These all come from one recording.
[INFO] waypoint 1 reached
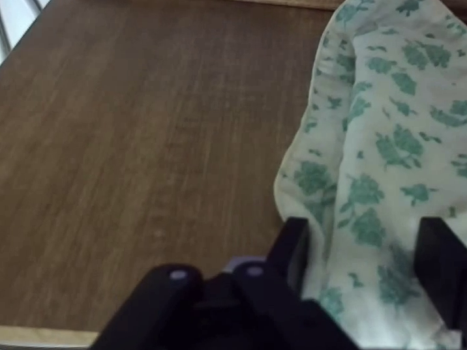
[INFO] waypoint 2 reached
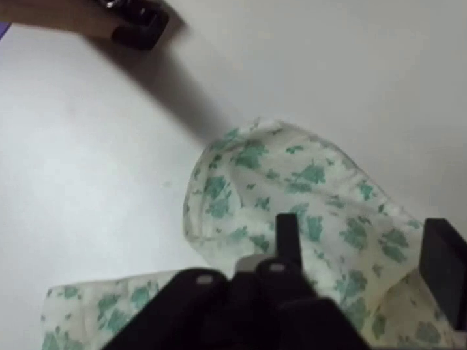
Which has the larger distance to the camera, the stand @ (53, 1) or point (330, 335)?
The stand @ (53, 1)
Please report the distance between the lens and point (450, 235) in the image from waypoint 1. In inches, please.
About 5.6 in
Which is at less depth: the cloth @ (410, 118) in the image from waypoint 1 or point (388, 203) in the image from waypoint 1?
Point (388, 203) in the image from waypoint 1
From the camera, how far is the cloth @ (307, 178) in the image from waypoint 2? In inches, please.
About 11.5 in
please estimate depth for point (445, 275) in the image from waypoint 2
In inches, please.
About 5.6 in
